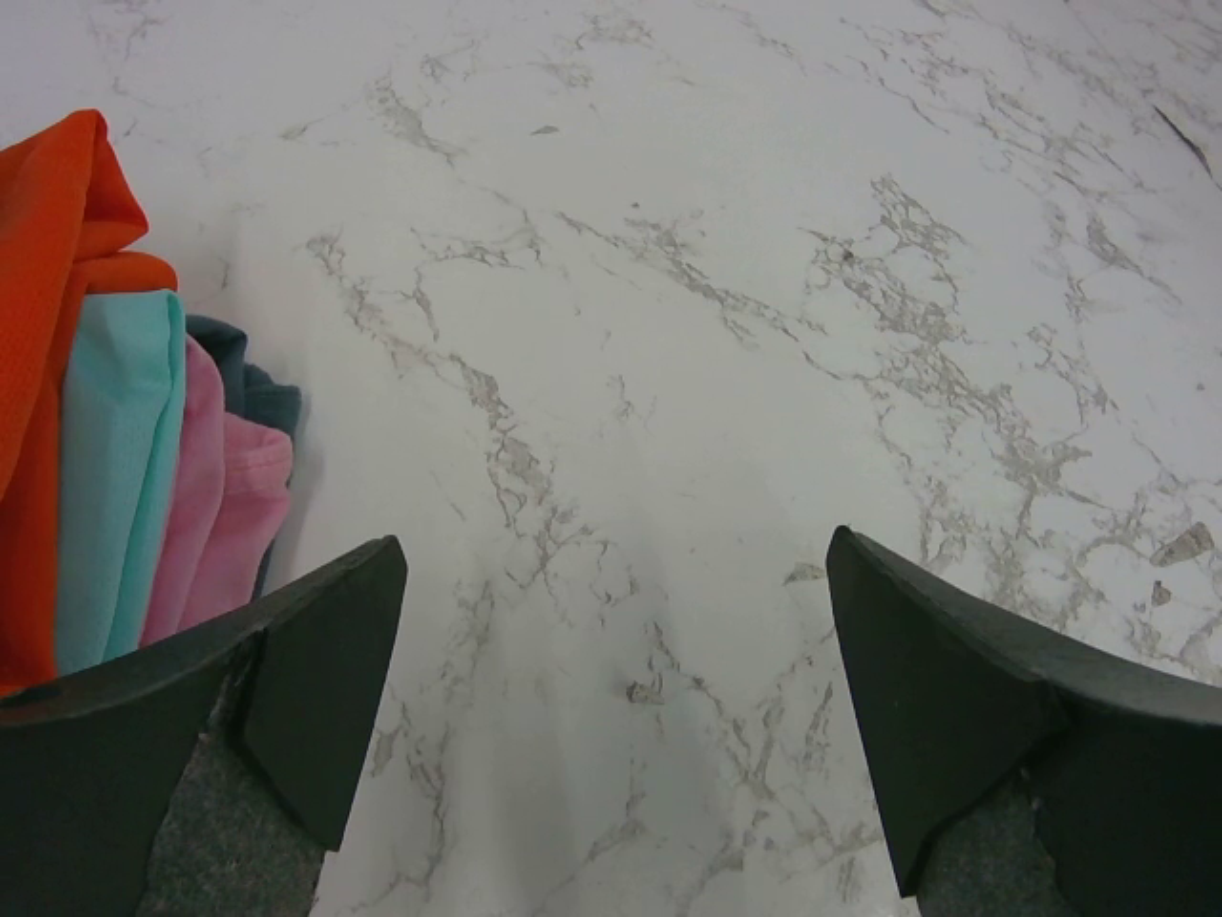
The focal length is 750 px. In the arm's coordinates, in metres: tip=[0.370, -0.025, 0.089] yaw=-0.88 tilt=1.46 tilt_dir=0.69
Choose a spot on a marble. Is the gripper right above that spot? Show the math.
Marble: pixel (642, 295)
Spot straight below the gripper: (614, 673)
Offset right in the image: about 0.009 m
Offset up in the image: about 0.143 m
Image right, in the arm's axes = (cos(yaw), sin(yaw)) = (cos(-0.88), sin(-0.88)) = (0.637, -0.771)
Image up, in the arm's axes = (-sin(yaw), cos(yaw)) = (0.771, 0.637)
Move = offset right * image right + offset up * image up = 0.009 * (0.637, -0.771) + 0.143 * (0.771, 0.637) = (0.116, 0.084) m
Target = tip + move = (0.370, -0.025) + (0.116, 0.084) = (0.486, 0.059) m
Distance to move = sqrt(0.116^2 + 0.084^2) = 0.143 m
Lined up (within 0.02 m)? 0.143 >= 0.02, so no
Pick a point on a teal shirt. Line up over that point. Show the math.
Teal shirt: pixel (125, 383)
Spot straight below the gripper: (614, 673)
Offset right in the image: about -0.116 m
Offset up in the image: about 0.044 m
Image right, in the arm's axes = (cos(yaw), sin(yaw)) = (cos(-0.88), sin(-0.88)) = (0.637, -0.771)
Image up, in the arm's axes = (-sin(yaw), cos(yaw)) = (0.771, 0.637)
Move = offset right * image right + offset up * image up = -0.116 * (0.637, -0.771) + 0.044 * (0.771, 0.637) = (-0.040, 0.117) m
Target = tip + move = (0.370, -0.025) + (-0.040, 0.117) = (0.330, 0.092) m
Distance to move = sqrt((-0.040)^2 + 0.117^2) = 0.124 m
Already lined up (within 0.02 m)? 0.124 >= 0.02, so no
